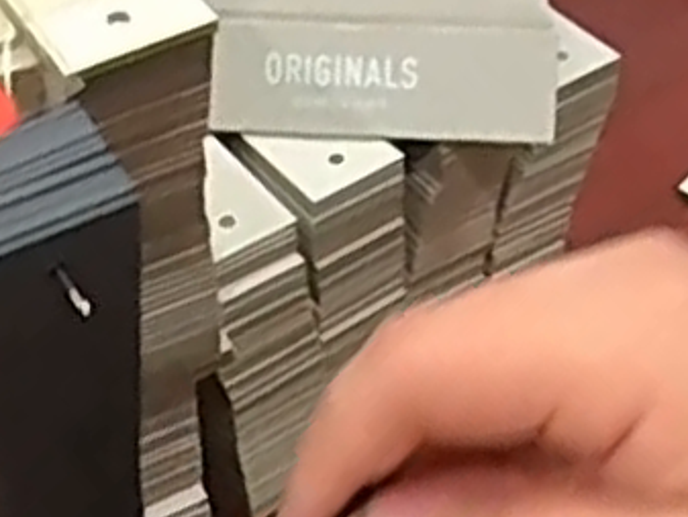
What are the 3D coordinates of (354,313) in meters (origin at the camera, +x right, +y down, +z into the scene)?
(0.003, 0.016, 0.404)

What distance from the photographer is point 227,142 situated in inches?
15.04

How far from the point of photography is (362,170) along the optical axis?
374 mm

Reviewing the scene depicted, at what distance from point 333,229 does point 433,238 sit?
0.156ft

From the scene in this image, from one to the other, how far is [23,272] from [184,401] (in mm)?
136

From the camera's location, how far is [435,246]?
0.416 metres

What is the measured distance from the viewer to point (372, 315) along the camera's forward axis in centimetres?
41.0

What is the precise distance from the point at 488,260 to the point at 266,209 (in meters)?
0.105

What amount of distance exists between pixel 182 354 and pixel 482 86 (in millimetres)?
120

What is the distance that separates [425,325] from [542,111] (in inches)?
7.11

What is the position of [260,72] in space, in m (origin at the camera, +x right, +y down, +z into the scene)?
(-0.024, -0.053, 0.377)

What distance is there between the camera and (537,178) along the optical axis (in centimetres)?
42.7

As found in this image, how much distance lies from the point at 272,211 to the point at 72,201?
150mm

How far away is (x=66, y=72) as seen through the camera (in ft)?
0.777

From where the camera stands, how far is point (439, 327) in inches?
8.29

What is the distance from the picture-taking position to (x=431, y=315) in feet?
0.701

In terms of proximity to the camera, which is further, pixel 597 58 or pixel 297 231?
pixel 597 58

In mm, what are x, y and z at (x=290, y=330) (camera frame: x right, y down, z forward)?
(-15, 20, 380)

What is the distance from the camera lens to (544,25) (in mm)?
378
